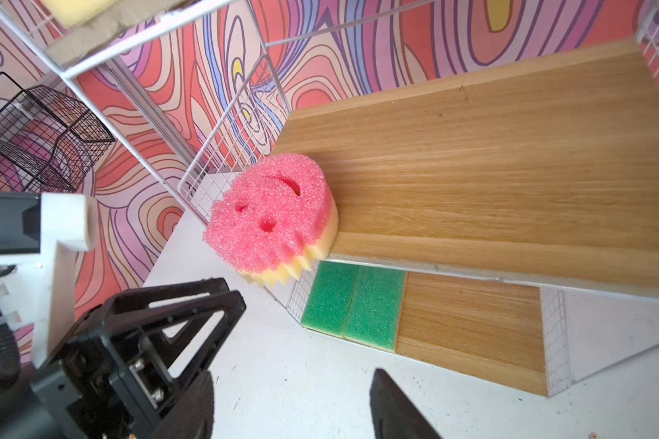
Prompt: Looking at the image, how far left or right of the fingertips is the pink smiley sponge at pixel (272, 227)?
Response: left by 1.5 cm

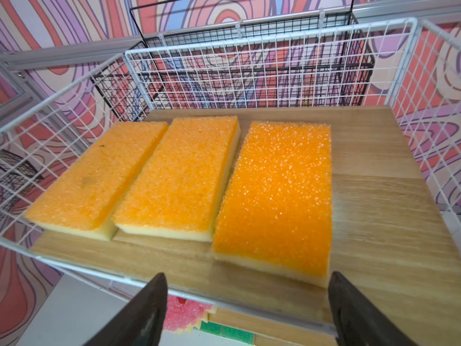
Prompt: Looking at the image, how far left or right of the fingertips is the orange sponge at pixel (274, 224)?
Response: right by 1.5 cm

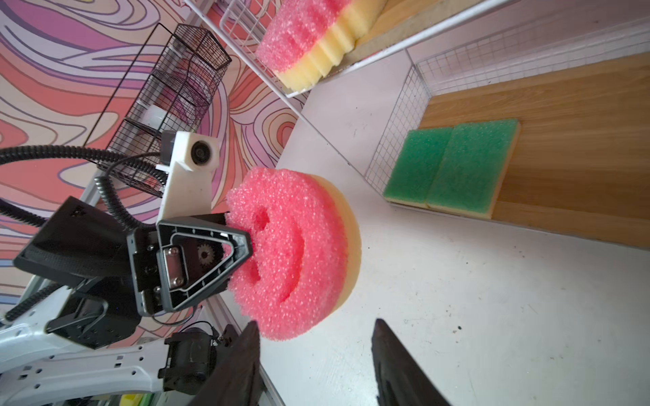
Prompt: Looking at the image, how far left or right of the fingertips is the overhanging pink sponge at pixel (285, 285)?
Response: left by 1.8 cm

